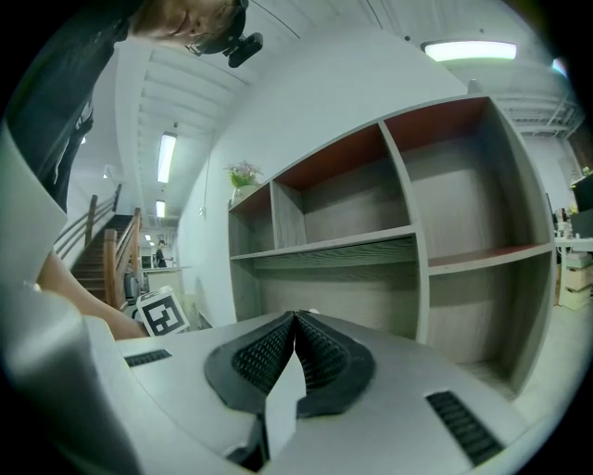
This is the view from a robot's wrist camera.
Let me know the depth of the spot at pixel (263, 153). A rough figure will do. roughly 0.66 m
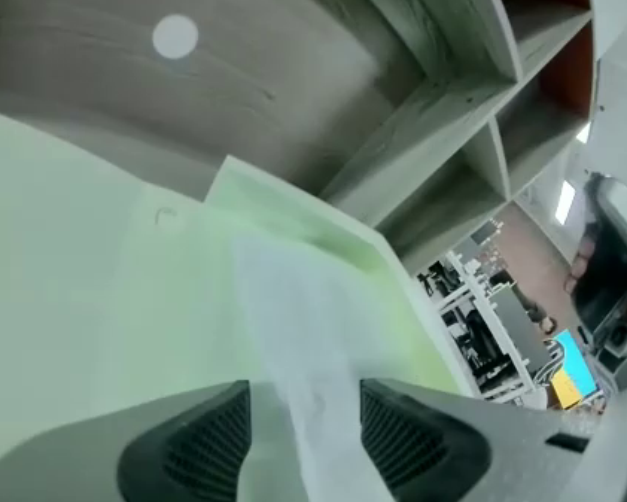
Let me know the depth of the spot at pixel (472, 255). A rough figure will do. roughly 1.82 m
